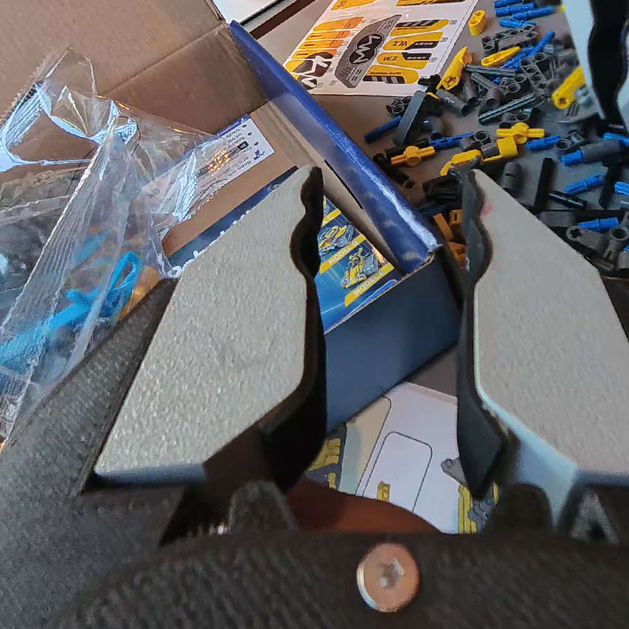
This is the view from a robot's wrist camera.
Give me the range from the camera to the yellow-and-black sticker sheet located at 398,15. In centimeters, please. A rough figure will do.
That's 33cm.
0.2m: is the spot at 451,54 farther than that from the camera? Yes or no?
yes
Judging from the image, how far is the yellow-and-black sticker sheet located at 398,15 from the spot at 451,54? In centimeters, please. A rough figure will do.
It comes to 7cm.
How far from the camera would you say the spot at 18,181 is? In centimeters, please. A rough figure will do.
28cm from the camera.
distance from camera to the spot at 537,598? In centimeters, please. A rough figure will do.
The spot at 537,598 sits about 5cm away.
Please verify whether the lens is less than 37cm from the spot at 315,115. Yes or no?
yes
